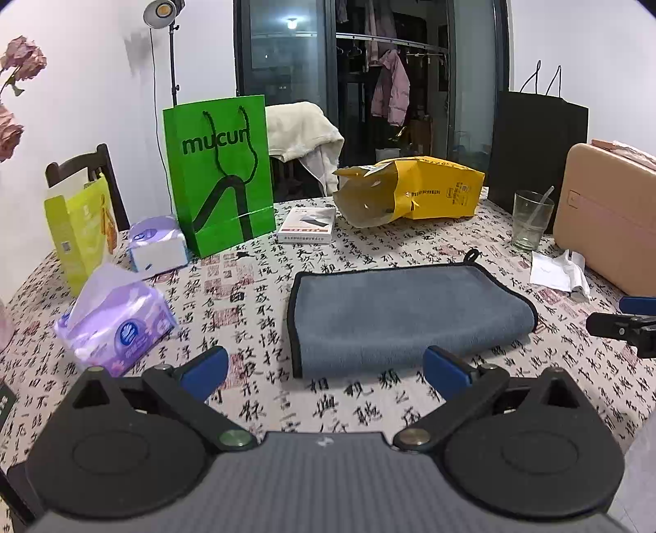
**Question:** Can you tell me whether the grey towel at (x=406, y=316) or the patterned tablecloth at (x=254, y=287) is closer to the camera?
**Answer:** the grey towel

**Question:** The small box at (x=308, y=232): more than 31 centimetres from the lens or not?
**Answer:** yes

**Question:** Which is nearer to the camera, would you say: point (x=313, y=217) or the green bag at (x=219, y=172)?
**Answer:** the green bag at (x=219, y=172)

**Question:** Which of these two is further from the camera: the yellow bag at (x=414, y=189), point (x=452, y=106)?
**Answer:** point (x=452, y=106)

